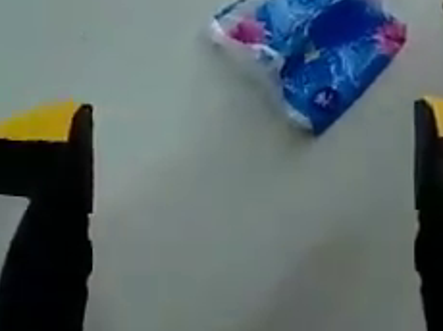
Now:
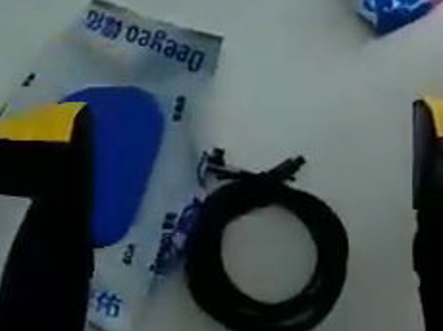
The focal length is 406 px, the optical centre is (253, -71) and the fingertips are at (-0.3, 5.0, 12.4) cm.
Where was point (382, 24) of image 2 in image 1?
[317, 123]
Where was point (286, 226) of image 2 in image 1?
out of view
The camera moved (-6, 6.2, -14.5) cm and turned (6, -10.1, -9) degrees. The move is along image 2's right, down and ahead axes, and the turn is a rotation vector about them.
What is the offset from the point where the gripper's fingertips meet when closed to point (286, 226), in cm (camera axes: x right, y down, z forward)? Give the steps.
Same point in image 1: out of view, so can't triangulate
Depth by eye ≈ 20.5 cm
Right of the camera ≈ 2.0 cm
Down from the camera ≈ 18.7 cm
From the fingertips = (right, down, depth) − fingertips = (2.0, 18.7, 20.5) − (-0.3, 5.0, 12.4) = (2.3, 13.7, 8.1) cm
Between the fingers? no
